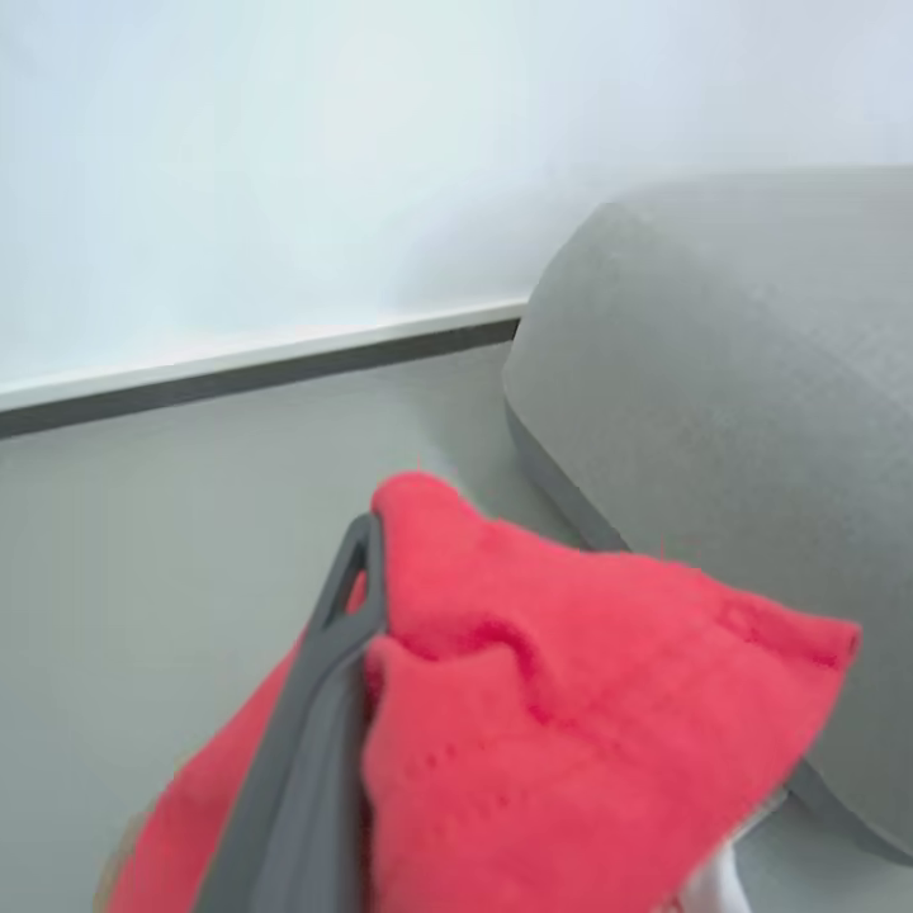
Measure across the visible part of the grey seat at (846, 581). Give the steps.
Actual span ≈ 52.4 cm
Opposite edges: (846, 171), (846, 821)
Span in the image = 821 - 171 = 650 px
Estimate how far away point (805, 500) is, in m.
0.401
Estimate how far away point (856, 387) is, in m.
0.385
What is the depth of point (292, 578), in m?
0.610
